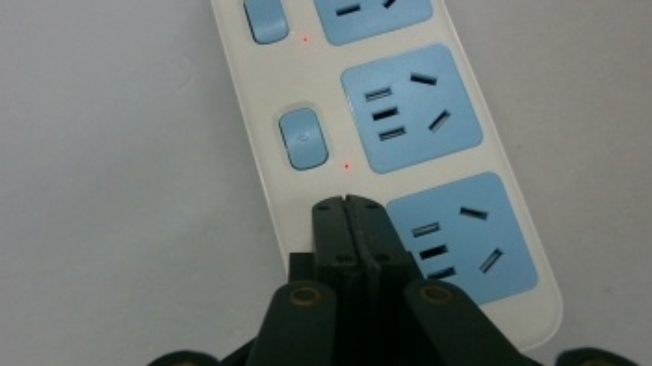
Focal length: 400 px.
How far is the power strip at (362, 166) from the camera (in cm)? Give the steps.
Actual span ≈ 7.0 cm
Opposite edges: (269, 202), (491, 118)
Apparent span = √((491 − 269)² + (202 − 118)²) = 237 px
Depth = focal length × actual span ÷ apparent span = 400 × 7.0 ÷ 237 = 11.8 cm
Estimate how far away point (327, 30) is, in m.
0.125
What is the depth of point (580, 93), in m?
0.151
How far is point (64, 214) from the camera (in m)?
0.147
